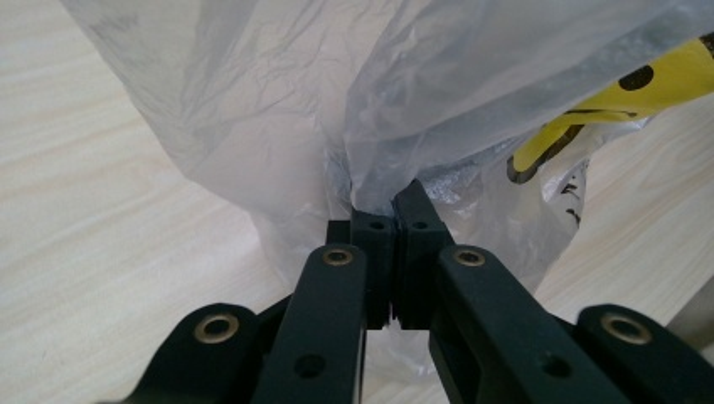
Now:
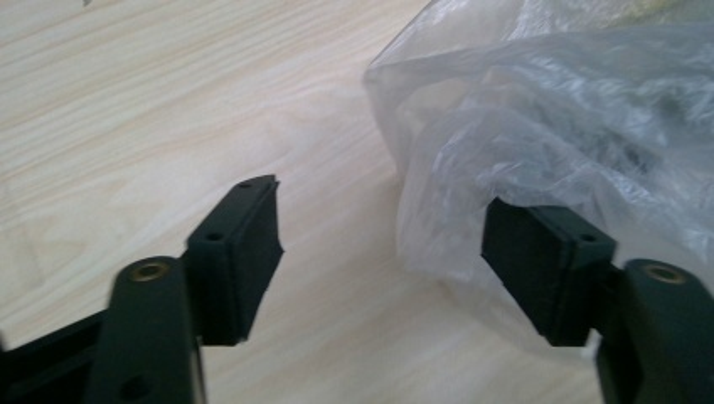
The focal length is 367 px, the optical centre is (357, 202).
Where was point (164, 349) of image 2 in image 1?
on the gripper
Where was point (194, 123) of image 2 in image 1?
[63, 169]
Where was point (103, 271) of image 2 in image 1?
out of view
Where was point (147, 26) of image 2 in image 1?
[34, 92]
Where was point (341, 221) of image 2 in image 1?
[190, 247]
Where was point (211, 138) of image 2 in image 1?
[77, 181]
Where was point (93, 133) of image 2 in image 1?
out of view
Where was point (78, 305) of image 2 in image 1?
out of view
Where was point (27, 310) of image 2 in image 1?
out of view
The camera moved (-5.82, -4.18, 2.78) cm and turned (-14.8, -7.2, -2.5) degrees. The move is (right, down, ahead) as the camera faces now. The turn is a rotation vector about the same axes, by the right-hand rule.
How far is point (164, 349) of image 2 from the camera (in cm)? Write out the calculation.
Same point in image 1: it moves with the camera, so can't triangulate
Depth ≈ 5.5 cm
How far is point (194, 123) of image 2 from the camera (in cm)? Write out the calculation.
Same point in image 1: (63, 169)
Lens distortion: small
Without the rotation = (63, 169) rotated by (14.8, 7.2, 2.5) degrees = (121, 64)
Parallax in x = 121 - 194 = -73 px
Pixels from centre = 121 - 357 = -236 px
Depth = (focal length · move right - pixels from centre · move ahead) / parallax = (367 · (-5.82) - (-236) · 2.78) / (-73) = (-2135.94 - (-656.08)) / (-73) = -1479.86 / (-73) = 20.3 cm
